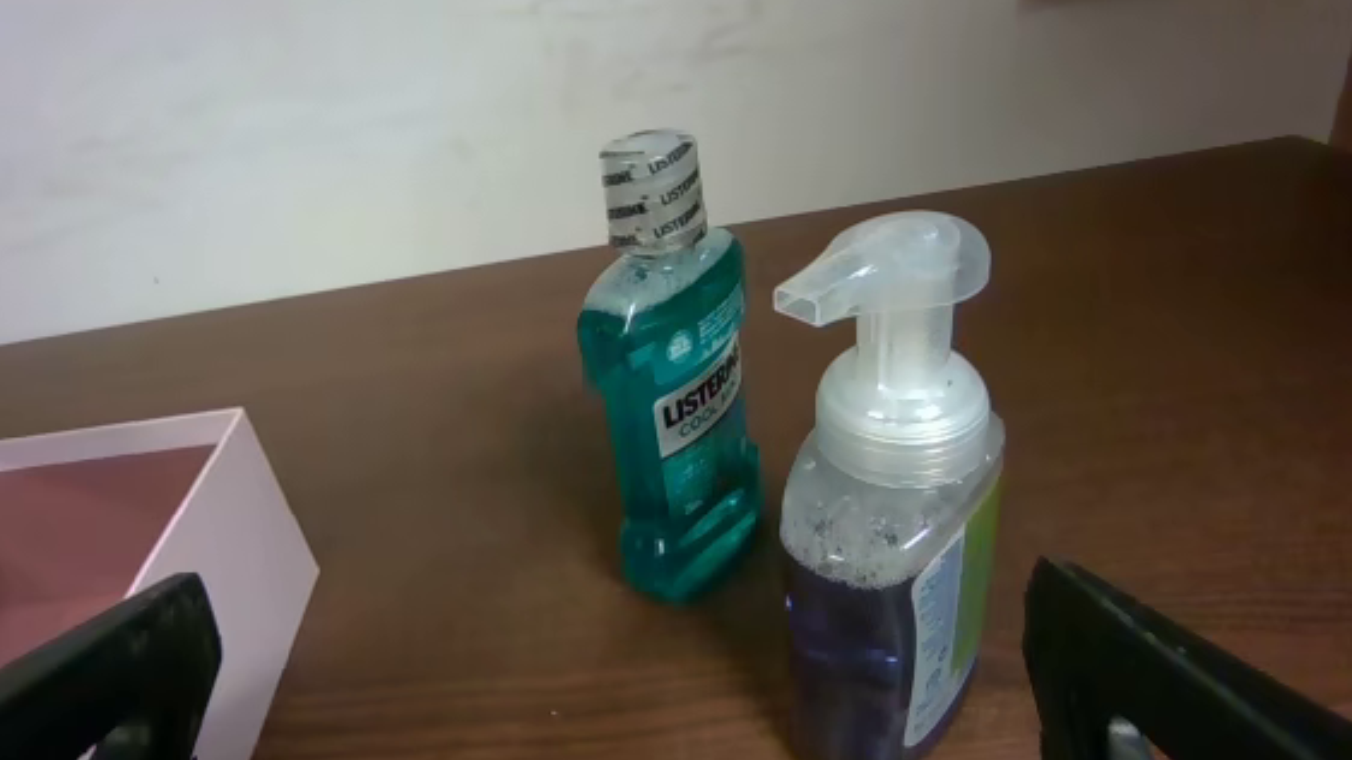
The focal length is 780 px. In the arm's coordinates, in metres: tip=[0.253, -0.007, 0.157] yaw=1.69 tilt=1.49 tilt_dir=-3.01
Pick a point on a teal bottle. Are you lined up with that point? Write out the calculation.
Teal bottle: pixel (674, 381)
Spot straight below the gripper: below the image
Gap right in the image ≈ 0.017 m
Gap up in the image ≈ 0.155 m
Image right, in the arm's axes = (cos(yaw), sin(yaw)) = (cos(1.69), sin(1.69)) = (-0.119, 0.993)
Image up, in the arm's axes = (-sin(yaw), cos(yaw)) = (-0.993, -0.119)
Move = gap right × image right + gap up × image up = 0.017 × (-0.119, 0.993) + 0.155 × (-0.993, -0.119) = (-0.156, -0.002) m
New position = tip + move = (0.253, -0.007) + (-0.156, -0.002) = (0.097, -0.009) m
Length of the move = √((-0.156)² + (-0.002)²) = 0.156 m
Lined up (within 0.02 m)? 0.156 ≥ 0.02, so no
